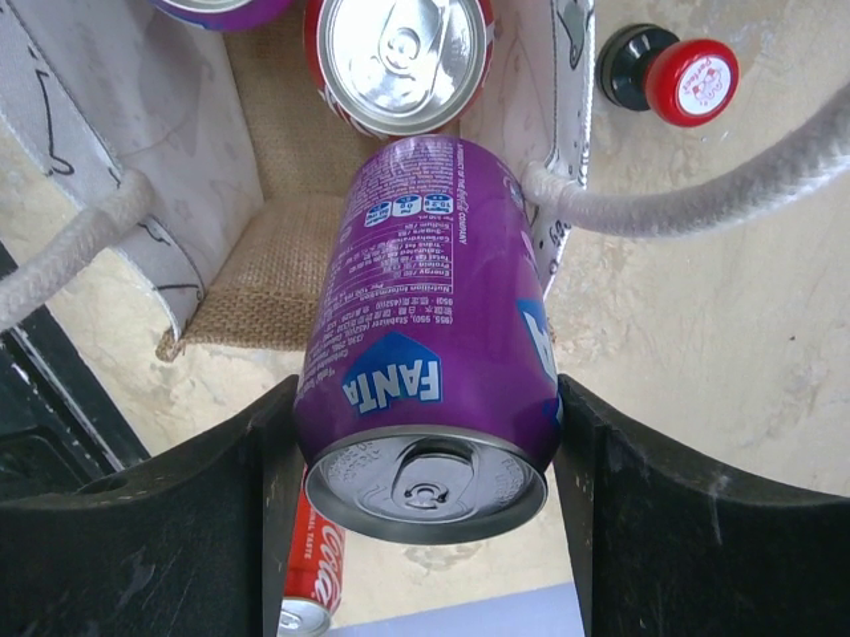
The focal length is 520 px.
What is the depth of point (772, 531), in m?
0.048
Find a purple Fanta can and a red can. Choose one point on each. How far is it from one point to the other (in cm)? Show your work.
Purple Fanta can: pixel (425, 319), depth ≈ 11.3 cm
Red can: pixel (400, 52), depth ≈ 16.4 cm
Difference in the image plane ≈ 8.6 cm
Depth difference = 16.4 − 11.3 = 5.1 cm
Total distance = √(difference in the image plane² + depth difference²) = √(8.6² + 5.1²) = 10.0 cm
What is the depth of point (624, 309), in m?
0.369
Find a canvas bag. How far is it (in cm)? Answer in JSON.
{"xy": [253, 287], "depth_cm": 18.3}
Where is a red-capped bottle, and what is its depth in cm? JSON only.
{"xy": [688, 80], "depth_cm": 21.7}
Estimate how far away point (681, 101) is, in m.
0.222
